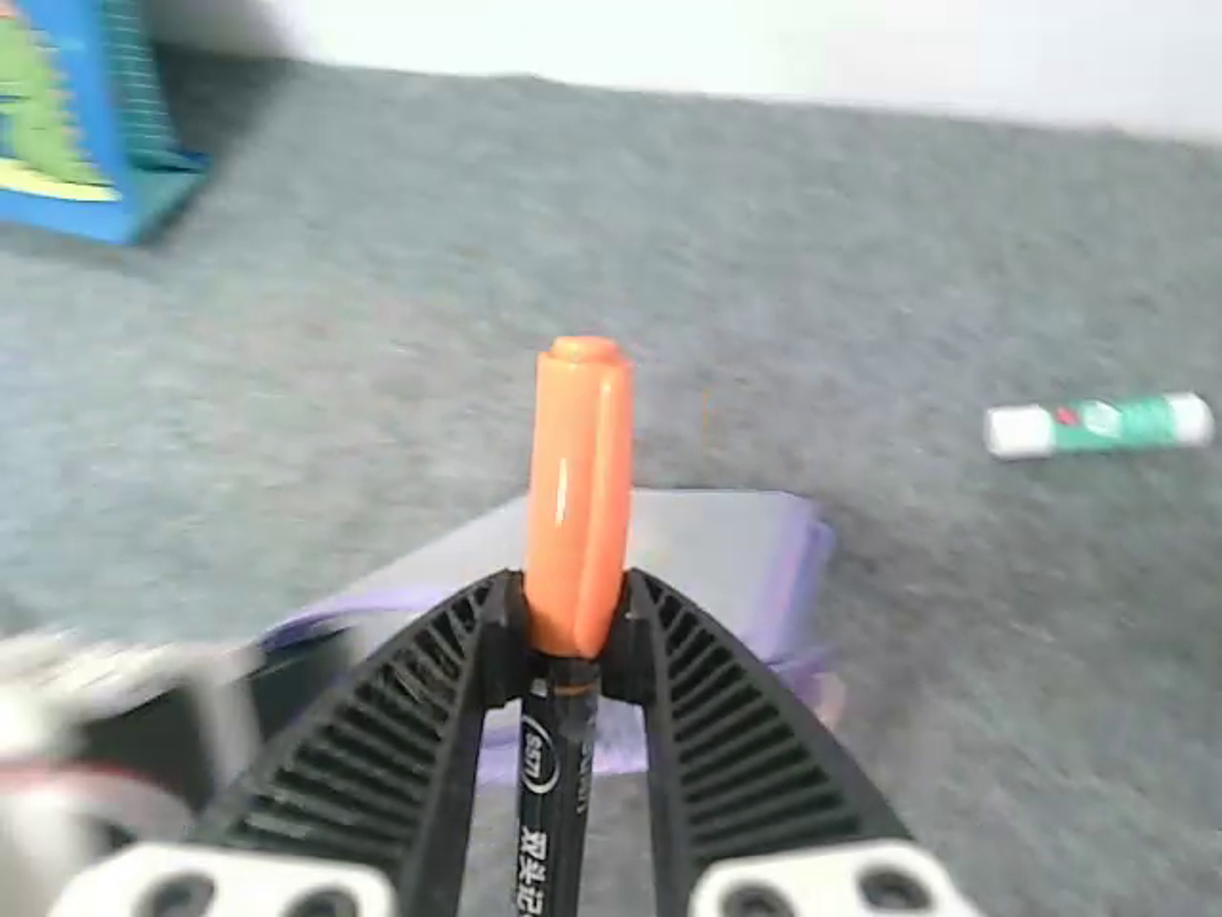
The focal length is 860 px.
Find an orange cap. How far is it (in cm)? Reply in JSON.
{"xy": [583, 478], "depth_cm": 11.8}
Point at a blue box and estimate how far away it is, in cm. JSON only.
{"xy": [79, 115], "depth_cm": 48.9}
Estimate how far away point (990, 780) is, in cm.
32.4
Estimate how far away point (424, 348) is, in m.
0.459
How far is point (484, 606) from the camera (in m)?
0.121
